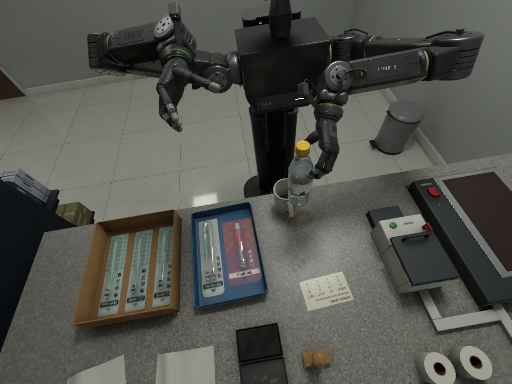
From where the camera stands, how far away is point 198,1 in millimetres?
2477

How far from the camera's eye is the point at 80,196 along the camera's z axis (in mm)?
2080

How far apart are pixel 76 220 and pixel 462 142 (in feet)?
7.739

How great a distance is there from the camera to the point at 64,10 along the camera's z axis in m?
2.379

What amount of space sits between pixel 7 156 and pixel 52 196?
220.1cm

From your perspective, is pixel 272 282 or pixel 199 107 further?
pixel 199 107

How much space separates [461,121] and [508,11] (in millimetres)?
607

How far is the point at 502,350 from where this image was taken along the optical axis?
1.866ft

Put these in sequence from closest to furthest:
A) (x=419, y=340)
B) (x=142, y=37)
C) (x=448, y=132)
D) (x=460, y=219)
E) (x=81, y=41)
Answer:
(x=142, y=37), (x=419, y=340), (x=460, y=219), (x=448, y=132), (x=81, y=41)

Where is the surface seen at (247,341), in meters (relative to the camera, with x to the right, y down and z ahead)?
(-0.021, 0.372, 0.608)

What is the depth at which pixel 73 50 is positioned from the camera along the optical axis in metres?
2.671

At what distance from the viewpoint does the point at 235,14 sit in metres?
2.617

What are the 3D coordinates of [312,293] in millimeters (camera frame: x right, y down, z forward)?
(155, 278, 669)

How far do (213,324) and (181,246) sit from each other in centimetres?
25.2

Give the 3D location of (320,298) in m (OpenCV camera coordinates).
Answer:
(0.174, 0.288, 0.660)

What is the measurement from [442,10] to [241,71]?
6.002ft

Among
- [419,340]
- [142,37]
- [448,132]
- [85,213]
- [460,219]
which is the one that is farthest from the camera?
[448,132]

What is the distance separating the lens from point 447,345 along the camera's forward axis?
58.2 cm

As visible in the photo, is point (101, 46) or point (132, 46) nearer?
point (132, 46)

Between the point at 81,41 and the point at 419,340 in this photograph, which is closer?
the point at 419,340

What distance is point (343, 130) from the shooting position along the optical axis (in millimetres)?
2256

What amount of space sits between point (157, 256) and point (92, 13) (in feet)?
9.537

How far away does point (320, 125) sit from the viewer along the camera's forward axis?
54.5 centimetres
